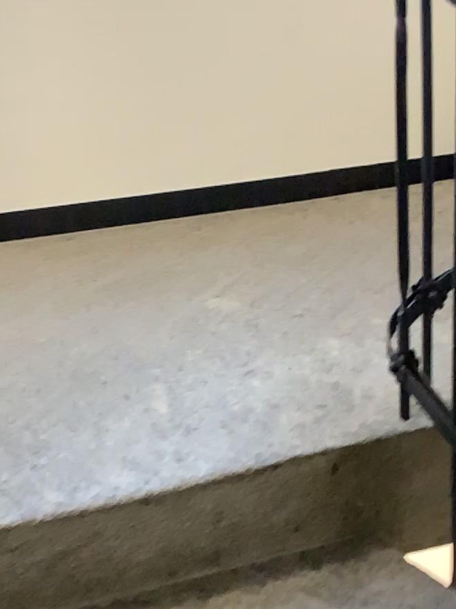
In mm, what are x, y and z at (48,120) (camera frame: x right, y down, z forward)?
(-576, -587, 3610)

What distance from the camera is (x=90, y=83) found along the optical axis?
3649mm

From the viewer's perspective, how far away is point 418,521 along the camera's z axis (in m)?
1.69

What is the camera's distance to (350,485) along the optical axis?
1.64 meters

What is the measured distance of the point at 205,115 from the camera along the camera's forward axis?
384 centimetres

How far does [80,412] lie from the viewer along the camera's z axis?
6.03ft

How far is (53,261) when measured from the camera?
10.5 ft

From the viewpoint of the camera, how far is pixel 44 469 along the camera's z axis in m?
1.59

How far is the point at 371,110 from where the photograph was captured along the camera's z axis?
4.05 meters

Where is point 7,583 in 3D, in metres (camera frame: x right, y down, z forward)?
(-0.29, 0.37, 1.43)

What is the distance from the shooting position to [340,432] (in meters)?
1.66

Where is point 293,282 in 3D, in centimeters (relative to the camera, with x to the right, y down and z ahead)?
(16, -5, 271)
